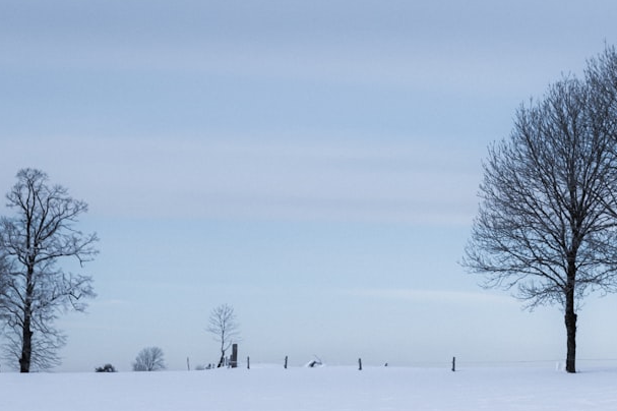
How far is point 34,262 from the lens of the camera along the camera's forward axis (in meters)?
62.8

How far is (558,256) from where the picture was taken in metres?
47.2

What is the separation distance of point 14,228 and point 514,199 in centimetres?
3205

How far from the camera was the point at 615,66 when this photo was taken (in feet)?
160

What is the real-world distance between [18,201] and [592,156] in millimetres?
35336

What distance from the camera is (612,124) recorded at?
157 feet

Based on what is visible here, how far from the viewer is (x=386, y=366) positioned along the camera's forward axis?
68.7 metres

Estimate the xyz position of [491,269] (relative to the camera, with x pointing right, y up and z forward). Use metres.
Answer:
(8.85, -3.09, 47.96)

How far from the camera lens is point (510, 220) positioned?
156ft

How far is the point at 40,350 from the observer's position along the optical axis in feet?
235

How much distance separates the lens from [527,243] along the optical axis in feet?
156

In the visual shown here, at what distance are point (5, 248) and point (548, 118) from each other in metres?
34.9

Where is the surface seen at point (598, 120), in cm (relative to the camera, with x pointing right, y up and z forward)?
(1417, 413, 4776)

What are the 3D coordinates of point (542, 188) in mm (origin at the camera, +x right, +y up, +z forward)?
(11337, 792, 47717)

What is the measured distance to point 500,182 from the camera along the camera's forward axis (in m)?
48.8

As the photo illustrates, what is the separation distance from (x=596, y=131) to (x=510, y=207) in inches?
219

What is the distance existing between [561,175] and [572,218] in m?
2.15
